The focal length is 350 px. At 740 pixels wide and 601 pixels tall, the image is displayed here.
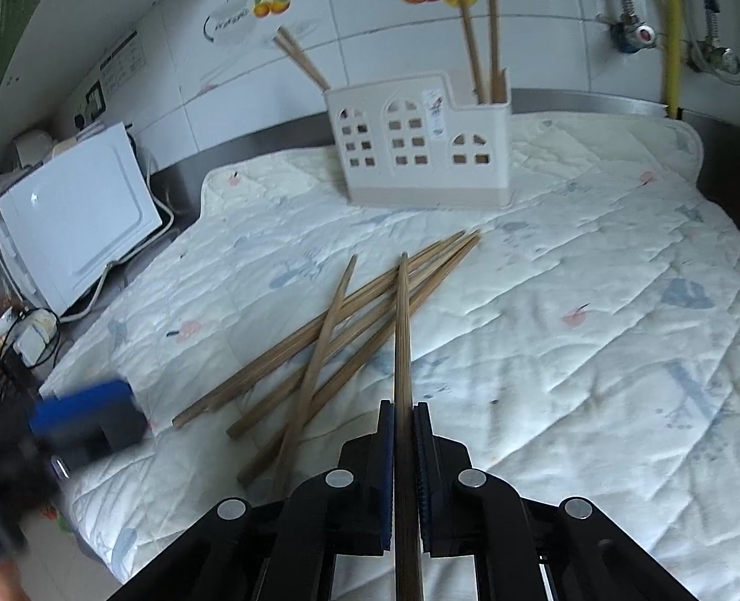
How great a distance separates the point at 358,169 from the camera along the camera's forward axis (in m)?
0.37

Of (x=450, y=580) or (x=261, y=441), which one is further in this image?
(x=261, y=441)

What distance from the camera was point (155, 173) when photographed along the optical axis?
24.30 inches

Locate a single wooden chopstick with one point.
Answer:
(401, 336)

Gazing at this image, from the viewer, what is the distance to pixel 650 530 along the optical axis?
0.08 m

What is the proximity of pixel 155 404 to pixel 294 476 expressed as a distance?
5.13 inches

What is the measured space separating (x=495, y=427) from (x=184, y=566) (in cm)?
13.1

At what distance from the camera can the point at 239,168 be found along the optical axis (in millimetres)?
525

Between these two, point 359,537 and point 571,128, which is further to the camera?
point 571,128

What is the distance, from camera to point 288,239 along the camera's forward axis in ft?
1.19

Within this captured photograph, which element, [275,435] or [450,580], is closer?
[450,580]

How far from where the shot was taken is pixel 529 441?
12.8 centimetres

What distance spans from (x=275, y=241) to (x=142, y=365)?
19.0cm

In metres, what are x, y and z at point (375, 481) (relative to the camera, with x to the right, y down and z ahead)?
(0.001, 0.044, 0.076)

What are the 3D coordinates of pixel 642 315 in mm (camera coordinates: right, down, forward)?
(166, 6, 164)

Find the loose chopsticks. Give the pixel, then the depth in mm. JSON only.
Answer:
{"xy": [328, 328], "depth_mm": 216}

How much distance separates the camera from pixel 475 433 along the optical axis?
0.456 feet

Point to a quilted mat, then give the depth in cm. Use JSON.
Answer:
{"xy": [596, 308], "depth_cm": 17.9}

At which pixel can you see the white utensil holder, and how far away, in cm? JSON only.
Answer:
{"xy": [419, 150], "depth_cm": 31.8}

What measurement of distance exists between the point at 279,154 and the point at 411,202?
26.0cm

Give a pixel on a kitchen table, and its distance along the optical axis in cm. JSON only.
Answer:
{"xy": [606, 214], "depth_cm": 27.1}

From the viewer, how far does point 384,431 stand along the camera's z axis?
3.89 inches
